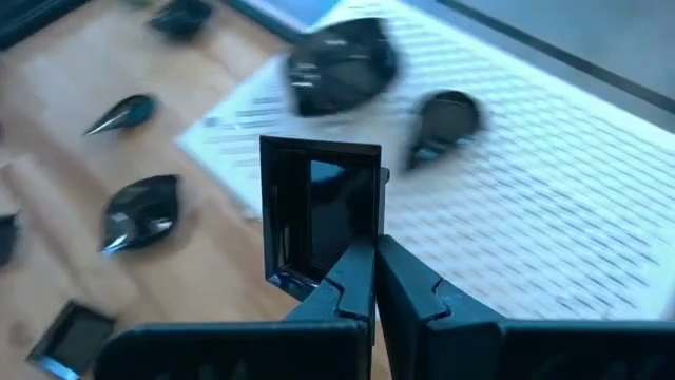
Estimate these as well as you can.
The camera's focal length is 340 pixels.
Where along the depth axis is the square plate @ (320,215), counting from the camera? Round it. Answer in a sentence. I'd estimate 13 cm.
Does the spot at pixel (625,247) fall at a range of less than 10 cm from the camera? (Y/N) N.
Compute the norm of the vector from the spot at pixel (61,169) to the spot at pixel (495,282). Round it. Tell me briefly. Around 53 cm.
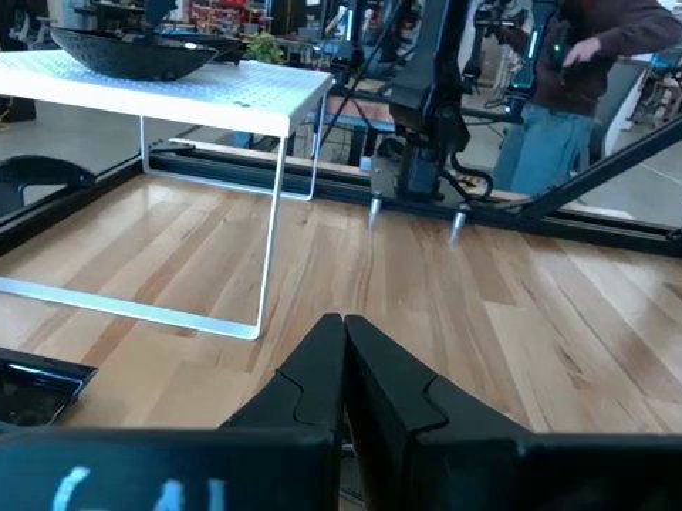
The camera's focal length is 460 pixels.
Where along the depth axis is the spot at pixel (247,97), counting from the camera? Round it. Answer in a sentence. I'd estimate 29 cm.
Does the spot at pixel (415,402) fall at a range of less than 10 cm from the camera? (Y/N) Y.
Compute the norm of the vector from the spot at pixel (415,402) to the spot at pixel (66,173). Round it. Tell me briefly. Around 51 cm.
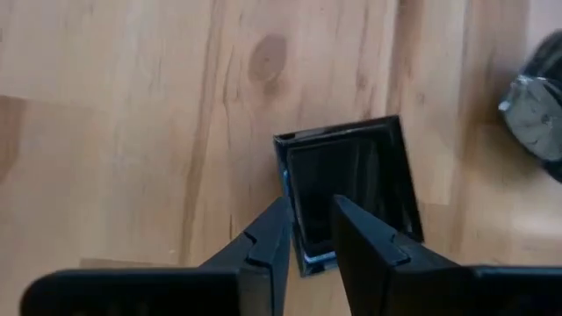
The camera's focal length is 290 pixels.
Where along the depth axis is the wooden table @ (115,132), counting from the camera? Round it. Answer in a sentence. I'd estimate 13 cm.
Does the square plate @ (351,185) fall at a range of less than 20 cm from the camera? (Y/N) Y.
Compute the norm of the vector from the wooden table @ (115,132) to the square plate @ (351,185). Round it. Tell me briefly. Around 11 cm.
